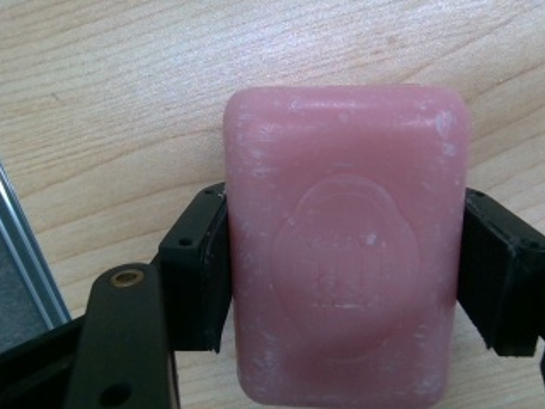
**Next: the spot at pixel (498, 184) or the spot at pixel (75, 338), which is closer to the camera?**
The closer one is the spot at pixel (75, 338).

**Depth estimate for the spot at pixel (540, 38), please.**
Depth: 9.0 cm.

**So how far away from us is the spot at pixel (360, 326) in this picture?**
Its depth is about 7.6 cm.

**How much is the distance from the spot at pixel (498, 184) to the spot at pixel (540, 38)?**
That's roughly 3.9 cm.

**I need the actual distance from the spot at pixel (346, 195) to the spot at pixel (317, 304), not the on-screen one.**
Just about 2.3 cm.

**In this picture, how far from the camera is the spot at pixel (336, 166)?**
I'd say 7.1 cm.

